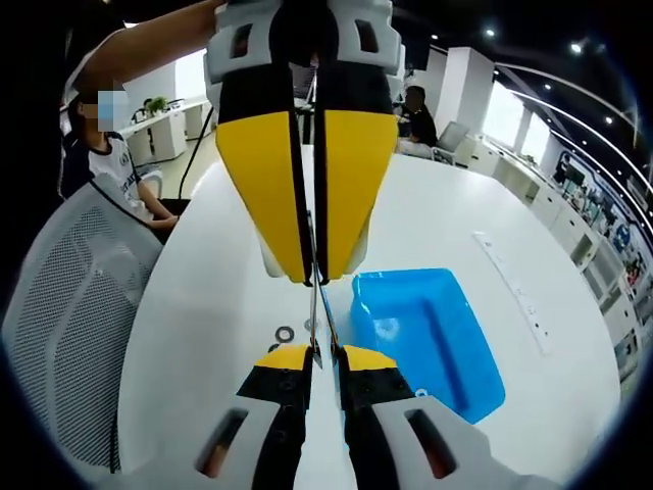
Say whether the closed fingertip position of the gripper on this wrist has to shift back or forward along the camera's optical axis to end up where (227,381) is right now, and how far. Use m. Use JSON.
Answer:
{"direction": "forward", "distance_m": 0.031}

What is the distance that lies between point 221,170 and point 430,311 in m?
0.523

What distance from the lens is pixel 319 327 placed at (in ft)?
0.703

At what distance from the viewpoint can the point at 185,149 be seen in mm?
2633

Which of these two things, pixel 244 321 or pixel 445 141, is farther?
pixel 445 141

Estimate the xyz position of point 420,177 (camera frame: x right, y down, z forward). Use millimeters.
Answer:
(267, -211, 564)

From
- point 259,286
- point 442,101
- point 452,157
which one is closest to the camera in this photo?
point 259,286

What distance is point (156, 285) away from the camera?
0.701ft

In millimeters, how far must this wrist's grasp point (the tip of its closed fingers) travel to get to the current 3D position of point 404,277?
119

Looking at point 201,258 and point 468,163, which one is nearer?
point 201,258

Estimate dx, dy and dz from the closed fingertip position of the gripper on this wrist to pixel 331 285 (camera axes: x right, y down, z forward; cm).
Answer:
(-0.2, -1.9, 13.1)

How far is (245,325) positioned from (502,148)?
188.08 inches

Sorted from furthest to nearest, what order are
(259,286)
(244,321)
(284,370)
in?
1. (259,286)
2. (244,321)
3. (284,370)

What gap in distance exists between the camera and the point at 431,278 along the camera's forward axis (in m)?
0.224

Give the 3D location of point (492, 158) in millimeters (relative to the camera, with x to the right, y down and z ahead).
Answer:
(2223, -1237, 2126)

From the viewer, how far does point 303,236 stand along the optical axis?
0.055 meters

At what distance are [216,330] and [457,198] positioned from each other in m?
0.602

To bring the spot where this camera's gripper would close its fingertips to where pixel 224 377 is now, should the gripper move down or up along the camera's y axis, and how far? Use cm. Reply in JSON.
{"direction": "down", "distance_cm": 5.7}

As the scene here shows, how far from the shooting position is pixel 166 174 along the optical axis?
203.4cm

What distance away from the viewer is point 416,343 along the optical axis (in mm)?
205

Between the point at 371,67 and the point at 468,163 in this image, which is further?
the point at 468,163

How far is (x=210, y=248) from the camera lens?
0.902ft

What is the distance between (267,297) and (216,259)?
0.095 meters

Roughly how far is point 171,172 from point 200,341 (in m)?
2.879

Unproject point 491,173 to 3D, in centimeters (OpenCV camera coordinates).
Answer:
(221.1, -104.3, 219.8)

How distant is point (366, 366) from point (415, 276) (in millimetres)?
156

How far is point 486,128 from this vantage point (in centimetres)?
301.7
